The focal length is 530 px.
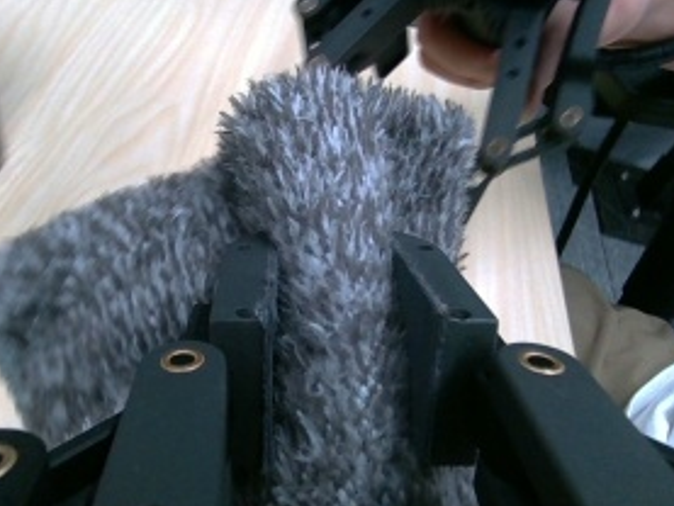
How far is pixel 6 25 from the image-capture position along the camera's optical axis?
1.099 feet

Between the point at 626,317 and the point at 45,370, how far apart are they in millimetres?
406

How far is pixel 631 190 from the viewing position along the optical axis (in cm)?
143.3

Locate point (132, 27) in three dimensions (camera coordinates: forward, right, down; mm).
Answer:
(362, -147, -162)

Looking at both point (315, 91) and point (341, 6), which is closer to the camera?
point (315, 91)

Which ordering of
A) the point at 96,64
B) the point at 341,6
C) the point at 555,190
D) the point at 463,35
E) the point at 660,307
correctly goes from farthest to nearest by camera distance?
the point at 555,190 > the point at 660,307 > the point at 96,64 > the point at 463,35 > the point at 341,6

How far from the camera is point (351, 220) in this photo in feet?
0.332

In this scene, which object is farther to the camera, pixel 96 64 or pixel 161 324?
pixel 96 64

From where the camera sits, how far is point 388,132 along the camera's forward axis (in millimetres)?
124

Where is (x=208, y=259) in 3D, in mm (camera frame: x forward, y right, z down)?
(113, -28, 1)

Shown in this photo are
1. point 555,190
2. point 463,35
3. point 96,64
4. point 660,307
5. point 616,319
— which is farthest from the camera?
point 555,190

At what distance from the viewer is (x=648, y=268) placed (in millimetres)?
516

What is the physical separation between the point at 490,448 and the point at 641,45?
0.273 metres

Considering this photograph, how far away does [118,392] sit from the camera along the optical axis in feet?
0.325

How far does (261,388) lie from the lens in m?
0.079

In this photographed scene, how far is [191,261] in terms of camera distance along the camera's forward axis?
4.38 inches

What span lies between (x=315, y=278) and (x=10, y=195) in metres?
0.226

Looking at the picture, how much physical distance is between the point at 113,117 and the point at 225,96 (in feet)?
0.238

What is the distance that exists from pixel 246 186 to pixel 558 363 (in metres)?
0.067

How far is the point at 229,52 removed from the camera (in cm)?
36.7

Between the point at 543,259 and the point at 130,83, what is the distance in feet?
0.883

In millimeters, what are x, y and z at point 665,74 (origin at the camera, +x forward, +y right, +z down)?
(347, 203, -112)

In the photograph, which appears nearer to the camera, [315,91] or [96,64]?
[315,91]
